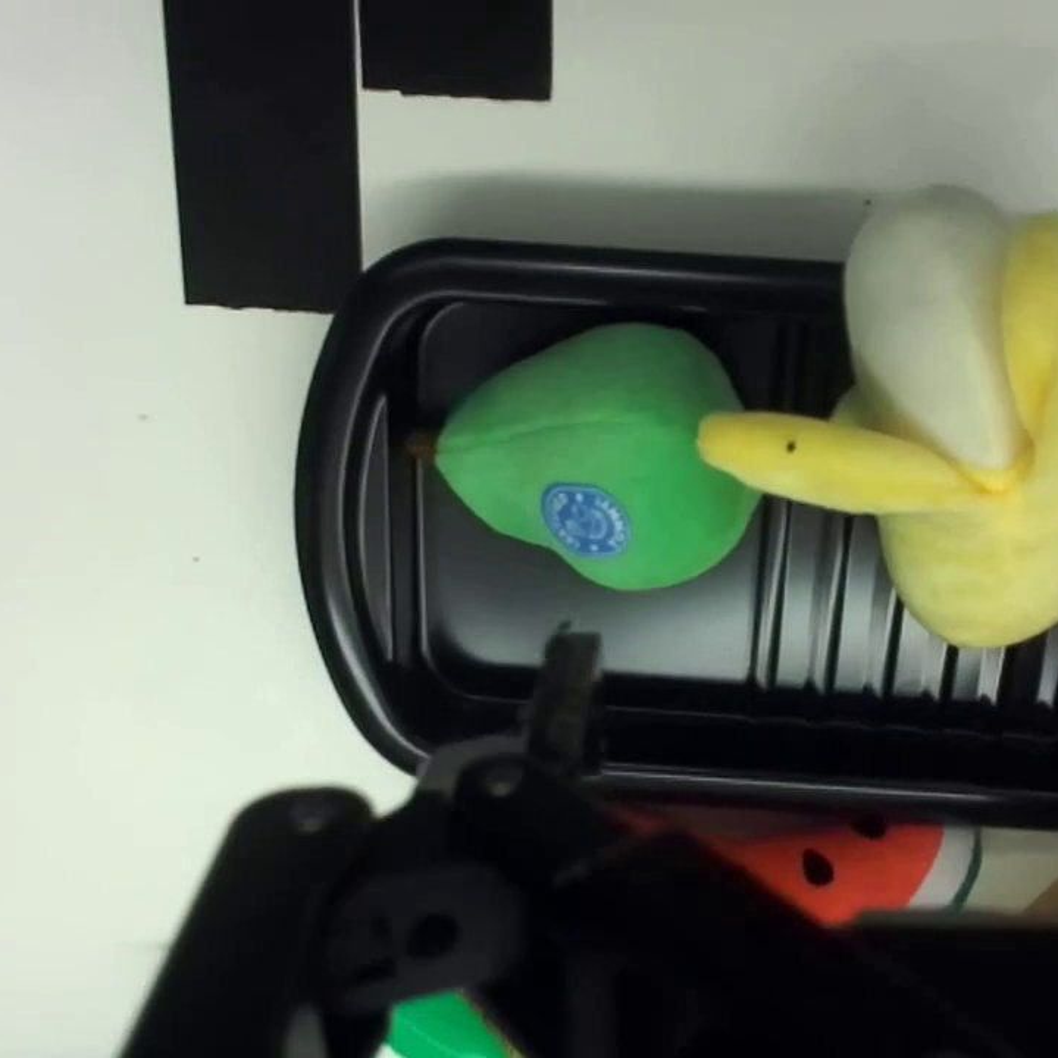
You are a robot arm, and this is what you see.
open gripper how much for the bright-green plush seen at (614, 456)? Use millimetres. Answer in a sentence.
It's about 72 millimeters across.
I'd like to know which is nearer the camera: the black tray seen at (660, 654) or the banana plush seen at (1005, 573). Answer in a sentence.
The banana plush is closer.
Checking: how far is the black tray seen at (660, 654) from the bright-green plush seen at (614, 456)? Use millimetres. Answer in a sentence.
The distance is about 96 millimeters.
